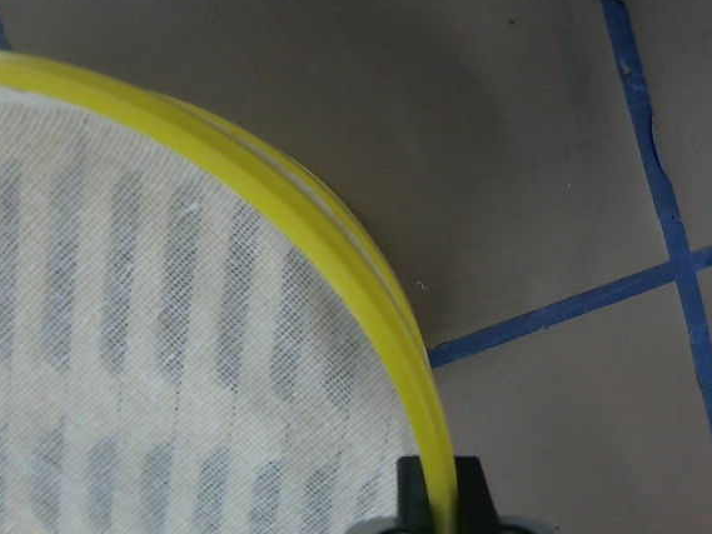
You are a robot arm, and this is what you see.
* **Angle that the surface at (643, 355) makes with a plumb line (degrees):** 90 deg
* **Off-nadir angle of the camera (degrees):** 11 deg
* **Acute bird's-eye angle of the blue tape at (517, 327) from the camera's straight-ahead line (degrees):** 67 deg
